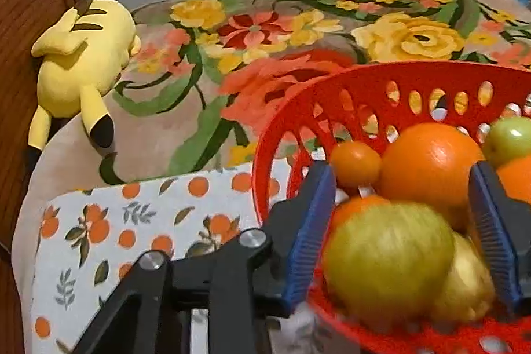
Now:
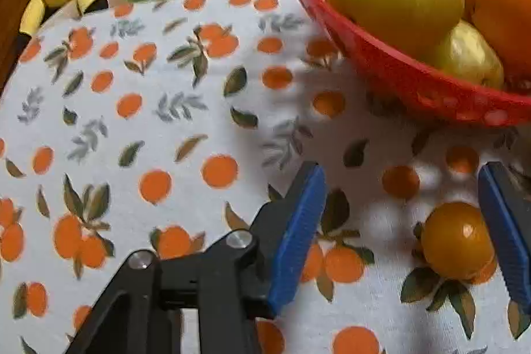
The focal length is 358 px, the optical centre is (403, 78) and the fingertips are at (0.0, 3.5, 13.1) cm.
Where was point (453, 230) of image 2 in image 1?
out of view
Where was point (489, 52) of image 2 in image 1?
[482, 276]
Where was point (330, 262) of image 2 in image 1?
out of view
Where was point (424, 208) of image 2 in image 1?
out of view
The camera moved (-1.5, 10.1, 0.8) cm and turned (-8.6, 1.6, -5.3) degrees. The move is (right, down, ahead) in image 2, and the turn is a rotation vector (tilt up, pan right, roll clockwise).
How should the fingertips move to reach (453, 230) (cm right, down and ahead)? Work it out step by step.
In image 1: out of view, so can't triangulate
Estimated depth ~ 14.3 cm
Right of the camera ~ 2.1 cm
Down from the camera ~ 6.6 cm
From the fingertips = (right, down, depth) - fingertips = (2.1, 6.6, 14.3) - (0.0, 3.5, 13.1) = (2.1, 3.1, 1.2) cm
Is that point where the fingertips would close? no
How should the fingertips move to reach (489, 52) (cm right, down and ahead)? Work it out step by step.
In image 1: (482, 276)
Lens distortion: too large to triangulate
Estimated depth ~ 18.4 cm
Right of the camera = (x - centre x) * depth / focal length = (489 - 403) * 18.4 / 358 = 4.4 cm
Down from the camera = (y - centre y) * depth / focal length = (52 - 78) * 18.4 / 358 = -1.3 cm
From the fingertips = (right, down, depth) - fingertips = (4.4, -1.3, 18.4) - (0.0, 3.5, 13.1) = (4.4, -4.8, 5.3) cm
Is that point where the fingertips would close? no
